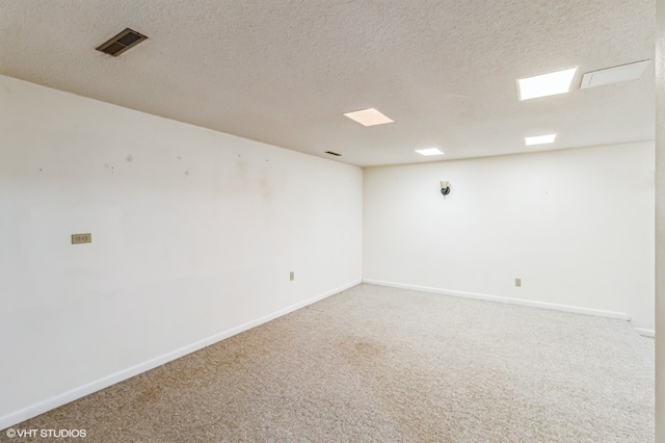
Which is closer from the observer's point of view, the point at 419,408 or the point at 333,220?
the point at 419,408

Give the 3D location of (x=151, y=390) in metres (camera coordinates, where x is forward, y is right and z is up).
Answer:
(2.44, -1.40, -1.30)

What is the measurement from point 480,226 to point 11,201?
521 cm

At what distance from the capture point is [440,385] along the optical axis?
2518 millimetres

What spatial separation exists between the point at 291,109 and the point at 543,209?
12.5 ft

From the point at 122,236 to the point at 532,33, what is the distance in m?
3.07

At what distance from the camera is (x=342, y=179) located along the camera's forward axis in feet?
17.6

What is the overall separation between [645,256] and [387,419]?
396 centimetres

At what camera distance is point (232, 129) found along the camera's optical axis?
10.6 ft

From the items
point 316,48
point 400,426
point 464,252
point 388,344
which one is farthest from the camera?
point 464,252

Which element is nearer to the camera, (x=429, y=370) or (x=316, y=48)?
(x=316, y=48)

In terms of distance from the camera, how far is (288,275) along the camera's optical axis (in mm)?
4285

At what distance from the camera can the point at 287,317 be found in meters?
4.08

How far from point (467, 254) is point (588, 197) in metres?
1.71

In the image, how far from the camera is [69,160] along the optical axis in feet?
7.59

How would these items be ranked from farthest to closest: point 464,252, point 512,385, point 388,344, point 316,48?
point 464,252 → point 388,344 → point 512,385 → point 316,48

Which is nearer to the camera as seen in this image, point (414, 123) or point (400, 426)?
point (400, 426)

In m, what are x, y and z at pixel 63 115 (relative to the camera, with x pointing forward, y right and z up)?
(2.29, -1.94, 0.76)

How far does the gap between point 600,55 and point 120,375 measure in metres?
3.90

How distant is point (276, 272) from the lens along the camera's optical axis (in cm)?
411

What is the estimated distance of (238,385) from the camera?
8.21 ft

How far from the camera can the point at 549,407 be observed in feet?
7.36

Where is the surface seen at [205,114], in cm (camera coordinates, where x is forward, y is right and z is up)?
(277, -111, 93)
